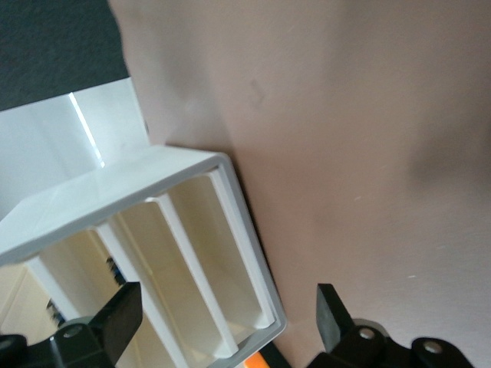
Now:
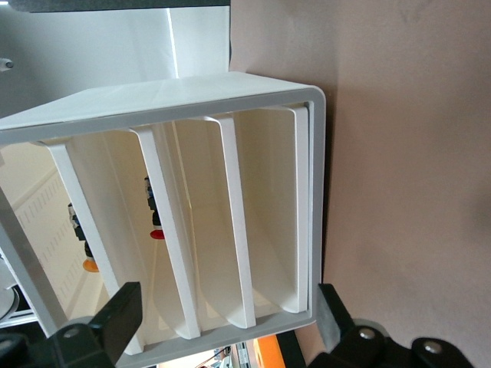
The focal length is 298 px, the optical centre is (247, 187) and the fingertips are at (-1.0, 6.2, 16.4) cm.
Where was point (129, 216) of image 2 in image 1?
[99, 299]
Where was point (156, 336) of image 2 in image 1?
out of view
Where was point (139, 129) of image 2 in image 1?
[98, 224]
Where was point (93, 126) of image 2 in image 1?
[59, 235]
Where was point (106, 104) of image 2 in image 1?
[59, 212]
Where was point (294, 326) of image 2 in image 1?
[270, 338]
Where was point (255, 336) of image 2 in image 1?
[242, 359]
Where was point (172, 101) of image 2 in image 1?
[116, 194]
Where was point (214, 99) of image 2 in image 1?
[150, 184]
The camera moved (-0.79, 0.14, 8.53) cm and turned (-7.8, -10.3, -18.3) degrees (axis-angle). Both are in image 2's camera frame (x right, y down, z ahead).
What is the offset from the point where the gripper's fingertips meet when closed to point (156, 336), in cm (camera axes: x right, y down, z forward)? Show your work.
In image 1: out of view, so can't triangulate
Depth ≈ 35.7 cm
Right of the camera ≈ -11.0 cm
Down from the camera ≈ 18.1 cm
Offset = (right, down, depth) − fingertips = (-11.0, 18.1, 35.7) − (-1.0, 6.2, 16.4) = (-10.0, 11.9, 19.3) cm
Would closing now pinch that exact spot? no
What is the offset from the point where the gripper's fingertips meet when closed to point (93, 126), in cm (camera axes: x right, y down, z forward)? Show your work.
In image 1: (59, 235)
Lens distortion: small
Corrected for the turn = (59, 235) rotated by (7.8, 10.3, 18.3) degrees = (127, 144)
Parallax in x = 127 − 93 = 34 px
Pixels from centre = 127 − 247 = -120 px
Depth = (focal length × move right − pixels from centre × move ahead) ÷ parallax = (298 × (-0.79) − (-120) × 8.53) ÷ 34 = (-235.42 − (-1023.6)) ÷ 34 = 788.18 ÷ 34 = 23.2 cm
Right of the camera = (x − centre x) × depth ÷ focal length = (93 − 247) × 23.2 ÷ 298 = -12.0 cm
Down from the camera = (y − centre y) × depth ÷ focal length = (126 − 187) × 23.2 ÷ 298 = -4.7 cm
Offset = (right, down, depth) − fingertips = (-12.0, -4.7, 23.2) − (-1.0, 6.2, 16.4) = (-11.0, -10.9, 6.8) cm
Would closing now pinch that exact spot? no
